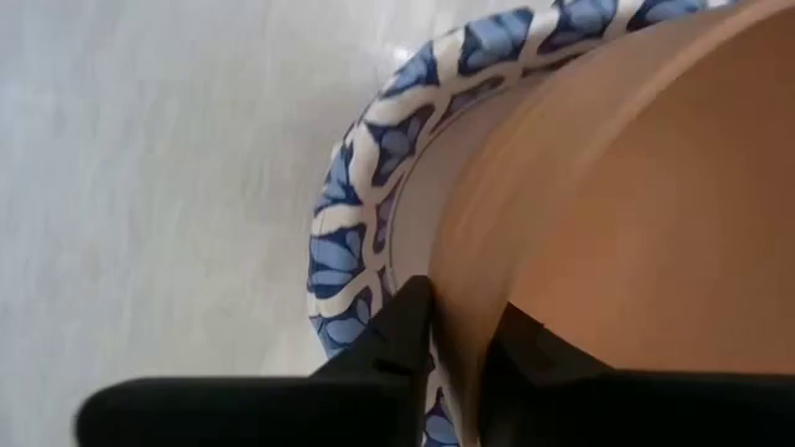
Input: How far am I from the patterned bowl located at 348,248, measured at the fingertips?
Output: 3.0 cm
